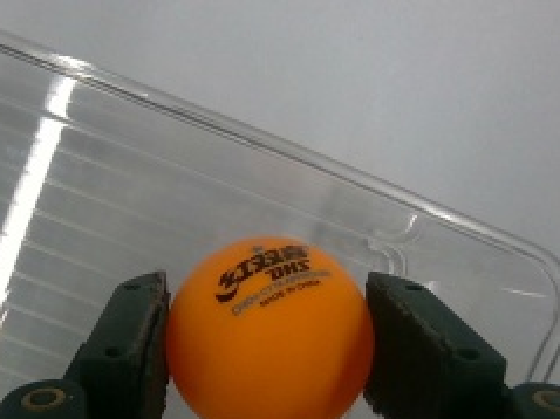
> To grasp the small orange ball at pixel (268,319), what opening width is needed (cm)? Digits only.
3.4
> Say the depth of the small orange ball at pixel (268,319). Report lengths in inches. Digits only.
3.0
